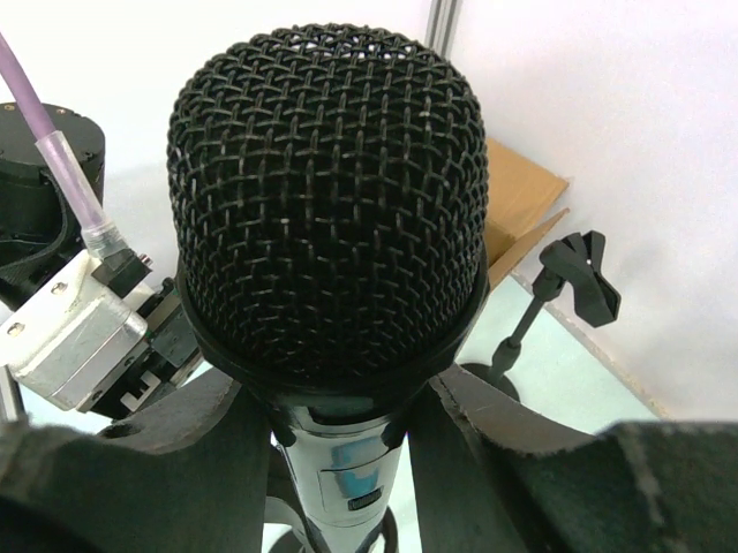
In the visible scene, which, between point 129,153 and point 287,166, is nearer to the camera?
point 287,166

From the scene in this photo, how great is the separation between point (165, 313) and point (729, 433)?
8.67 inches

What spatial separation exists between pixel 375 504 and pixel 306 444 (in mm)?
55

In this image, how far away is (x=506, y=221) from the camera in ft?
2.303

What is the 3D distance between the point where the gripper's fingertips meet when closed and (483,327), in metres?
0.623

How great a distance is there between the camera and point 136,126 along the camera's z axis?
23.22 inches

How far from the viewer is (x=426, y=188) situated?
0.211 ft

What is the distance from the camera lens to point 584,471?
0.044 metres

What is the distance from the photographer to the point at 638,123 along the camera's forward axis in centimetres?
57.6

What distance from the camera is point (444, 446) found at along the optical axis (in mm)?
85

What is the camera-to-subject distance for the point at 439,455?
0.289 feet

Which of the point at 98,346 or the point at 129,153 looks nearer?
the point at 98,346

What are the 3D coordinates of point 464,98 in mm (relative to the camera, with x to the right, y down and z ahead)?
(13, -24, 68)

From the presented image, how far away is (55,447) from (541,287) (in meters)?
0.471

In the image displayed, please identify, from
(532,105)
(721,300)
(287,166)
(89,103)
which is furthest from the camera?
(532,105)

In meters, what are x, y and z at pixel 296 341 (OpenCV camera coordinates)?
(-0.011, 0.010, 0.072)

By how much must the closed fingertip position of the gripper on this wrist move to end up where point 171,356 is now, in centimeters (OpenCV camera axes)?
(-9.0, 2.3, 9.4)

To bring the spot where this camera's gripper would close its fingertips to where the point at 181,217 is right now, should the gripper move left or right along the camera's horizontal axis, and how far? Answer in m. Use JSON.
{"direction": "left", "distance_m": 0.018}

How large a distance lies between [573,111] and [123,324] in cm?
61.9

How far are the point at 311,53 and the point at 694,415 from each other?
0.765 m

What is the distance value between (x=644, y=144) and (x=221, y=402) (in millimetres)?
624

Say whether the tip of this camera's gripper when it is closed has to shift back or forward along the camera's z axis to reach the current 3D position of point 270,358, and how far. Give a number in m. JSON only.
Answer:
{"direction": "back", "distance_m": 0.074}

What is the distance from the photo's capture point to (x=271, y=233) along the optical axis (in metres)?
0.063

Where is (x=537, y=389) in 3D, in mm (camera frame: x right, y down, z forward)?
(228, 155, 687)

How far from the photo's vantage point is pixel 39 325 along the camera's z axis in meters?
0.163

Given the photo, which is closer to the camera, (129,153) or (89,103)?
(89,103)

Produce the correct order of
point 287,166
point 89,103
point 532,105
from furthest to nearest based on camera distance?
point 532,105
point 89,103
point 287,166
